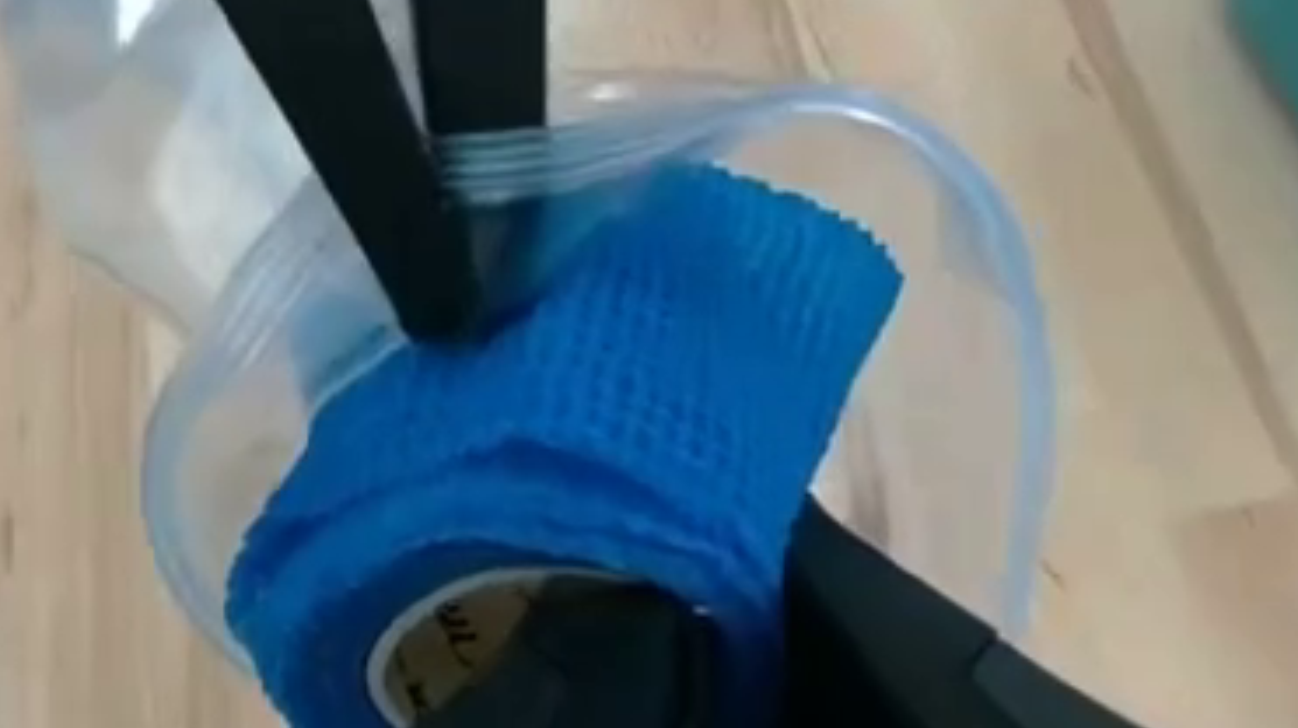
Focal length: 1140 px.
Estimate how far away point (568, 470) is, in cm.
8.7
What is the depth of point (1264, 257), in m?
0.352
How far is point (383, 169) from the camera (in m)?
0.082
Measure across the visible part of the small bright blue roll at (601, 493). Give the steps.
Real span: about 4.1 cm
Endpoints: (321, 413), (781, 545)
Apparent span = sqrt((781 - 321)^2 + (545 - 413)^2) = 479 px
